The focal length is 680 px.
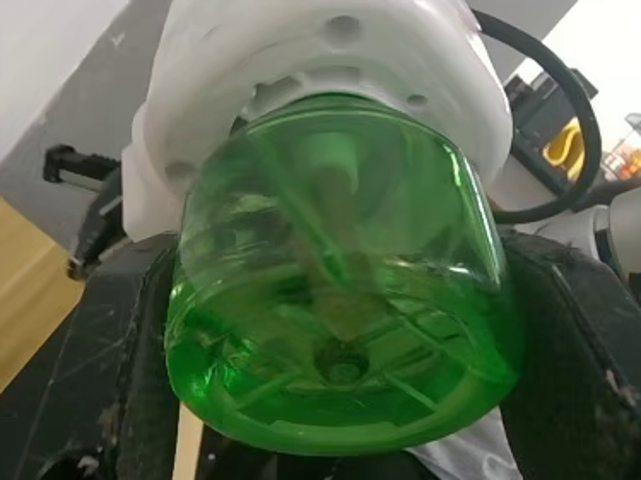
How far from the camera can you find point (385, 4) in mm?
92

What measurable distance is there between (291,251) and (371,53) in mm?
37

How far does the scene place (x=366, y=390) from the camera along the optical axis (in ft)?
0.28

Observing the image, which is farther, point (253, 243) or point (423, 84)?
point (423, 84)

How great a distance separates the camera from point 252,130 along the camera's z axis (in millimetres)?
91

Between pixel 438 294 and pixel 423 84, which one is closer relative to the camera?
pixel 438 294

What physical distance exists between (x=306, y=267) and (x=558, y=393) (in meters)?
0.03

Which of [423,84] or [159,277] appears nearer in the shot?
[159,277]

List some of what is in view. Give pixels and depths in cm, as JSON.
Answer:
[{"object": "heater", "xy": [342, 299], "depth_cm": 7.4}]

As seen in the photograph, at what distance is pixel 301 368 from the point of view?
0.267 ft

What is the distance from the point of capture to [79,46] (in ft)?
2.13

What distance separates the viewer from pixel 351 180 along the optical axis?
0.267ft

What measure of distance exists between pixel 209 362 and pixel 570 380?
0.128 ft

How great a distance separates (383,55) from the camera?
0.318 feet

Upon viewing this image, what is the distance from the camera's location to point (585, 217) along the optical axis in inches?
14.20

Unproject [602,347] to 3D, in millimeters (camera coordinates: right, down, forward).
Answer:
(27, 10, 67)

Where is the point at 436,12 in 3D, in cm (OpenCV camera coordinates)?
(1.6, -3.2, 9.5)
